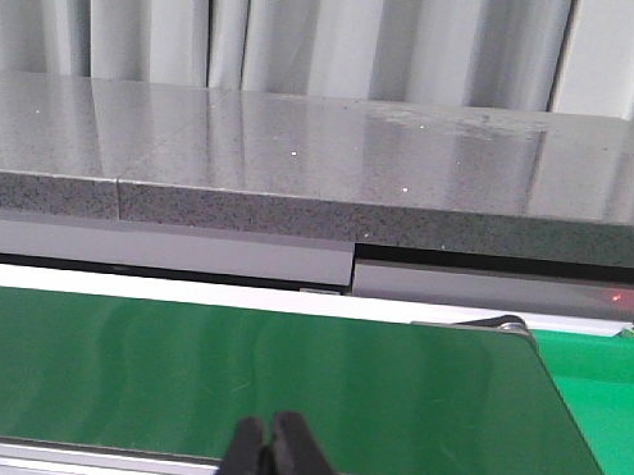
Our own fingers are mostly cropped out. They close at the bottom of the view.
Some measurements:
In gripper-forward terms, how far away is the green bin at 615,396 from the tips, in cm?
31.7
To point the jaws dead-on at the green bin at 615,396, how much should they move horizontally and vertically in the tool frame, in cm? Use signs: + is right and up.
[+25.3, -16.5]
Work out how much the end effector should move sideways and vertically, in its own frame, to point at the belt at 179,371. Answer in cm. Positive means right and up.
[-5.1, -9.1]
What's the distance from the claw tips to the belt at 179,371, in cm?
23.4
